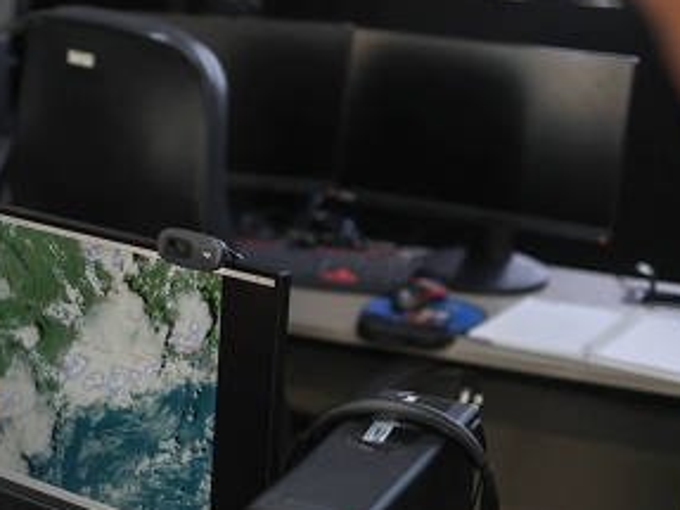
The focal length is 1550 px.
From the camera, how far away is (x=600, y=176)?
301 cm

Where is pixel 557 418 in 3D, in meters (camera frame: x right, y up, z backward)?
(0.41, -0.31, -2.98)

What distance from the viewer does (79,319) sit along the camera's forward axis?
1573 mm

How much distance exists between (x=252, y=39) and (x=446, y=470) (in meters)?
2.05

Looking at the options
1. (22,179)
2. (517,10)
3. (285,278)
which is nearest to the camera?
(285,278)

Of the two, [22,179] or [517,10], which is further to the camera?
[517,10]

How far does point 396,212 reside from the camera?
137 inches

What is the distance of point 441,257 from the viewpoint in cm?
328

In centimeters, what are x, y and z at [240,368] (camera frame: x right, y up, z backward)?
(-10, -11, -148)

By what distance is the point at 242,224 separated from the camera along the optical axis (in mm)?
3437

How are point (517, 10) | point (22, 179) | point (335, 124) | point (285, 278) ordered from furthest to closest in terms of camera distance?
point (517, 10) → point (335, 124) → point (22, 179) → point (285, 278)

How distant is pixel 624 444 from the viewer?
2.95 meters

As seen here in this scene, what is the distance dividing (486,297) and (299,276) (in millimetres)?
371

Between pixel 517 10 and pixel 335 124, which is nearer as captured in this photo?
pixel 335 124

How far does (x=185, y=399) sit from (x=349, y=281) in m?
1.58

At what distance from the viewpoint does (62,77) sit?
2.49 m

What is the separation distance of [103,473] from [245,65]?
6.05 ft

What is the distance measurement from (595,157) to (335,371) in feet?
2.14

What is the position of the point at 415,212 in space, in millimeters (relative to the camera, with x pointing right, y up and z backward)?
(152, 86, -3183)

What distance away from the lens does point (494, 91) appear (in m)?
3.07

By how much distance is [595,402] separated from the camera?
2984mm

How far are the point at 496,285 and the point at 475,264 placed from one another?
8 cm
